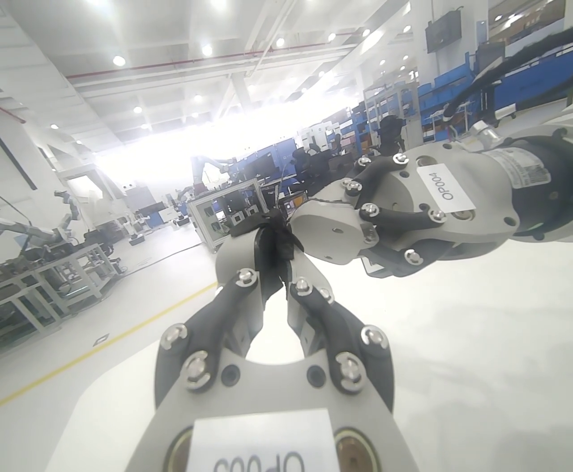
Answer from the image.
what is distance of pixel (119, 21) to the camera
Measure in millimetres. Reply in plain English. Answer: Looking through the camera, pixel (119, 21) is about 3639 millimetres away.
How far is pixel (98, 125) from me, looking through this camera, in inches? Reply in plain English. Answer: The z-distance from the camera to pixel (98, 125) is 221.5 inches.
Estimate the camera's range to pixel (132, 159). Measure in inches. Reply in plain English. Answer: Looking through the camera, pixel (132, 159) is about 250.5 inches away.
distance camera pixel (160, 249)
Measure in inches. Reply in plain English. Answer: Pixel (160, 249) lies at roughly 198.2 inches from the camera.
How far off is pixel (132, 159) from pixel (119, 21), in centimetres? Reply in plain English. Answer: The 3D distance between pixel (119, 21) and pixel (132, 159) comes to 355.5 centimetres.
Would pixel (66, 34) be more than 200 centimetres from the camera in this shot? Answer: yes
